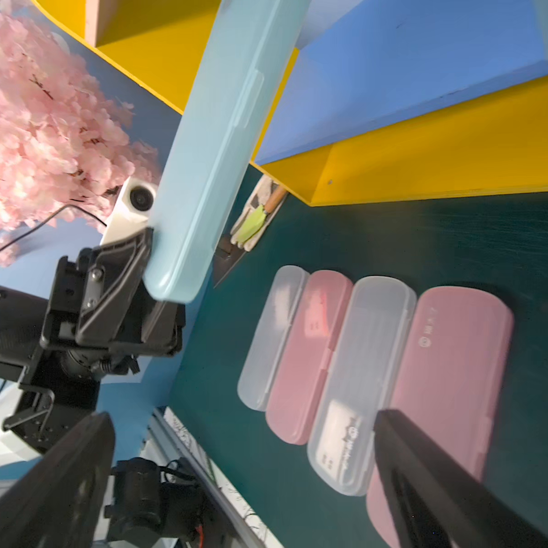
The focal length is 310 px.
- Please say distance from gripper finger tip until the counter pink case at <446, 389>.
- Approximately 25.5 cm
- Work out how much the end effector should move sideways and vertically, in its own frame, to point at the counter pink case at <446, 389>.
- Right 17.8 cm; down 12.8 cm
